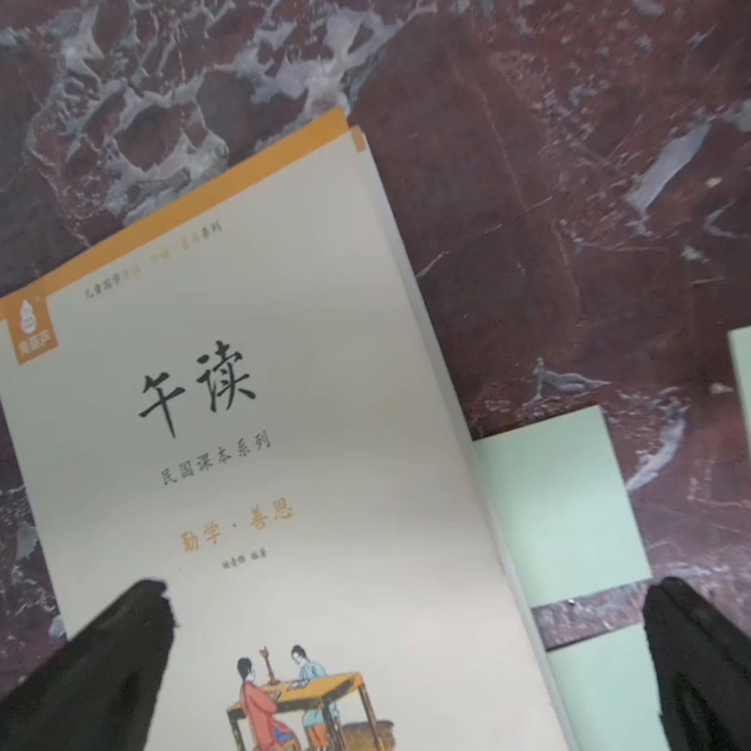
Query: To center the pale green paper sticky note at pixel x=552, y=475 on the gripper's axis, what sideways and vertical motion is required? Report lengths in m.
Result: Right: 0.046 m / down: 0.025 m.
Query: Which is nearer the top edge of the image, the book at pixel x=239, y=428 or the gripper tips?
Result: The book at pixel x=239, y=428.
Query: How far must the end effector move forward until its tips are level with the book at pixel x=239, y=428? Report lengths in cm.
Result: 7.8 cm.
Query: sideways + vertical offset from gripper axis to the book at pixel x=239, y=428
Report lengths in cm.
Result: Left: 6.0 cm / down: 2.4 cm.
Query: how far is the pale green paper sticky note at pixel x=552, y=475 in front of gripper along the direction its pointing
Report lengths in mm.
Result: 57 mm.
